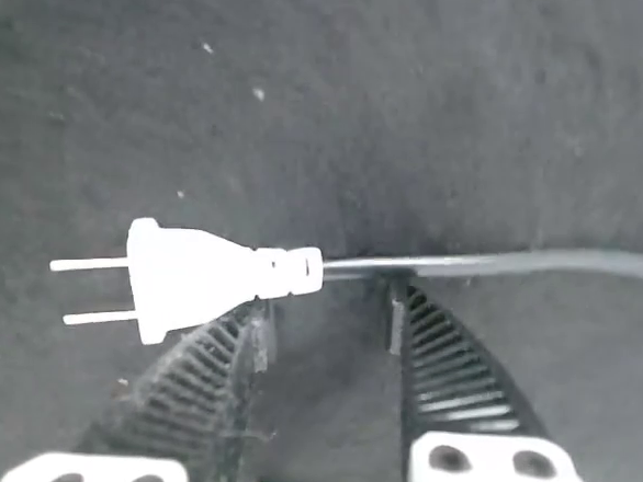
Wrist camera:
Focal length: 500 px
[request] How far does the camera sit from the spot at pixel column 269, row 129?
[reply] 96 mm
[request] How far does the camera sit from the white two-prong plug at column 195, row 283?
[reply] 108 mm
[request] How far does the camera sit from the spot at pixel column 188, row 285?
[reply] 108 mm
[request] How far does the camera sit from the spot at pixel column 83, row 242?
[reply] 98 mm
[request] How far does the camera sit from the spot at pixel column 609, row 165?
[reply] 116 mm
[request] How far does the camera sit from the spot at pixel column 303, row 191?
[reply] 103 mm
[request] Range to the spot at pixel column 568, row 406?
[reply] 153 mm
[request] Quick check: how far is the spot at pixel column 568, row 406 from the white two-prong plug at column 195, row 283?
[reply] 119 mm
